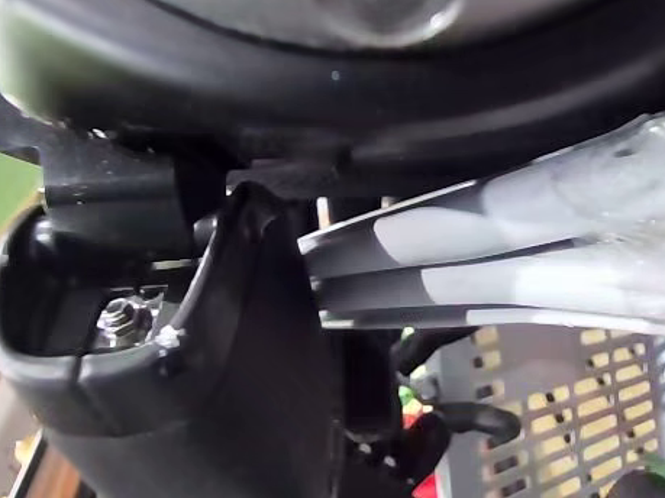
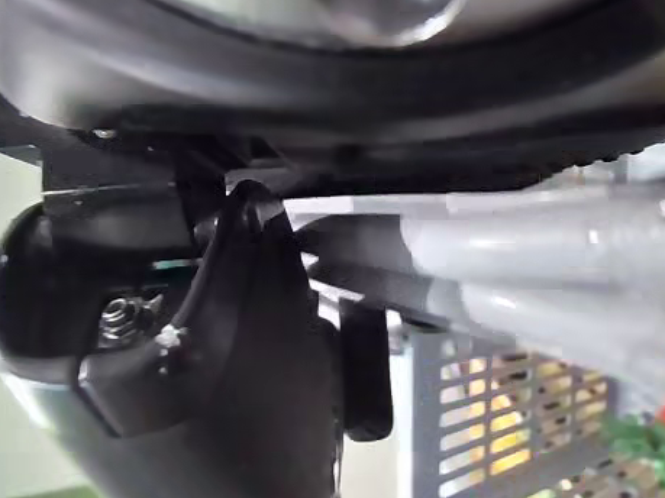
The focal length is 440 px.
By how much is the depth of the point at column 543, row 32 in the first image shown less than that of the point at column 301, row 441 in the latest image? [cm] 2.4 centimetres
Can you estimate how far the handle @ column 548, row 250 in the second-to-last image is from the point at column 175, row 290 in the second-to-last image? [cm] 5.6 centimetres
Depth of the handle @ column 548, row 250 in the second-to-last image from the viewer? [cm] 6.5 centimetres
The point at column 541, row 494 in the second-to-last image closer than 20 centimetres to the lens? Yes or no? no
